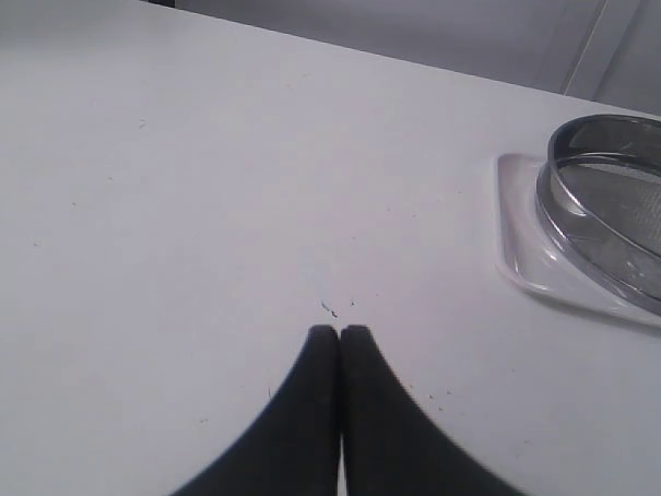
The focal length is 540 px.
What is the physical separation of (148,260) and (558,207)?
302 mm

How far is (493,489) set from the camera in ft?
0.208

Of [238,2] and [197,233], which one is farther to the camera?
[238,2]

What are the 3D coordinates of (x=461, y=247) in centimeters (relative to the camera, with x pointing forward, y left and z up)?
(40.8, -9.9, 0.1)

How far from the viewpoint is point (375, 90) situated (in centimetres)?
59.9

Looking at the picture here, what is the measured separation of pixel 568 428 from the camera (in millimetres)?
301

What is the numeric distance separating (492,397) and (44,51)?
545 millimetres

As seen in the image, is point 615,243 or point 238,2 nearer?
point 615,243

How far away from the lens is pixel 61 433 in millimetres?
261

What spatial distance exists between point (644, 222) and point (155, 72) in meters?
0.487

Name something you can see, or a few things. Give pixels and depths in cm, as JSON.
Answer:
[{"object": "sieve", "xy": [594, 219], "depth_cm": 37.6}]

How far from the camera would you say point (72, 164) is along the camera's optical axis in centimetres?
41.6

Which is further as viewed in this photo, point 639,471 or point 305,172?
point 305,172

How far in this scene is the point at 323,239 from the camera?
0.391m

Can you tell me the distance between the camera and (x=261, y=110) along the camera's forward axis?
52.8cm

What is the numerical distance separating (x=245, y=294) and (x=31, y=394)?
4.88 inches

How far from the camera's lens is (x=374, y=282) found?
1.195ft

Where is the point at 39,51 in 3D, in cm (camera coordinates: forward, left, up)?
(55.7, 30.3, 20.5)
